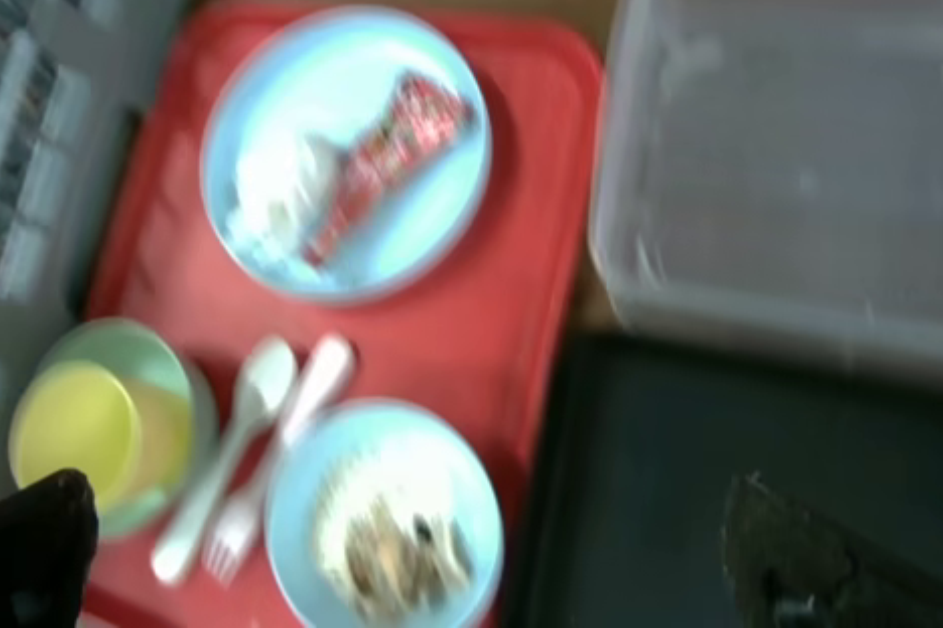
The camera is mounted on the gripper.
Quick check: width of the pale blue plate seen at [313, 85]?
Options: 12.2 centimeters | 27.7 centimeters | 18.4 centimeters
18.4 centimeters
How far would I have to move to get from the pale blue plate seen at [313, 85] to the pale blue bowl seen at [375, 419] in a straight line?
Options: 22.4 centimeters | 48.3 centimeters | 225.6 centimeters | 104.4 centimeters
22.4 centimeters
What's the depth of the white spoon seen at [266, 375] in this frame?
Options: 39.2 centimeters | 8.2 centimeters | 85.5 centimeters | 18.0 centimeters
39.2 centimeters
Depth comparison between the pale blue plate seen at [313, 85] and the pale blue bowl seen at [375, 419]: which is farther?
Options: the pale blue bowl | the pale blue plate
the pale blue plate
